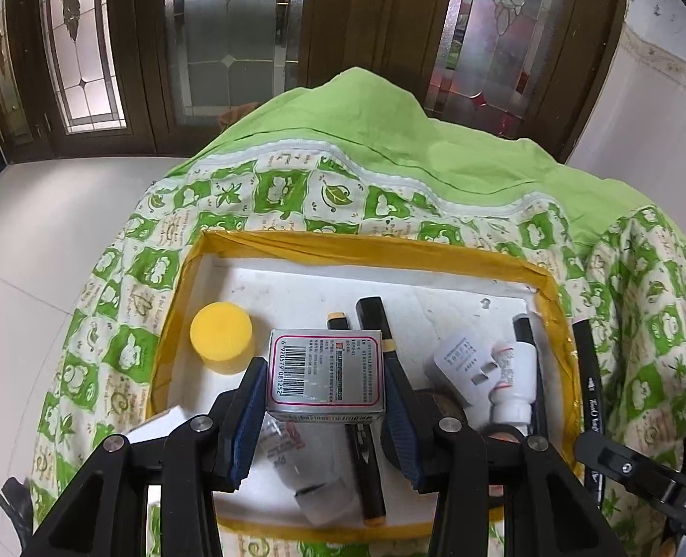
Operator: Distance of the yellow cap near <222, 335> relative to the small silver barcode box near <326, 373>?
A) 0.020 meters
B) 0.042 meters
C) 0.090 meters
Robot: C
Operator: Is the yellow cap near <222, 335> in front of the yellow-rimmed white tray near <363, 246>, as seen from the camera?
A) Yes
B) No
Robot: A
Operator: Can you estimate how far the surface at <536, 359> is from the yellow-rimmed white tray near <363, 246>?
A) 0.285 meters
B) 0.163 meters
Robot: B
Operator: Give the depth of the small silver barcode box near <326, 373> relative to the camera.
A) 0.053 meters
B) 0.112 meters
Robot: B
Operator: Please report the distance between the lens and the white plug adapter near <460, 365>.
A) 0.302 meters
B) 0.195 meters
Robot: B
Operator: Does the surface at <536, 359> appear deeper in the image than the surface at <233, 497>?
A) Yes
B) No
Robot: A
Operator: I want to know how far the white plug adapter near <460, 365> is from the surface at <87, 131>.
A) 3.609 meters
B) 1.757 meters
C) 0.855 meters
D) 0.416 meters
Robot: B
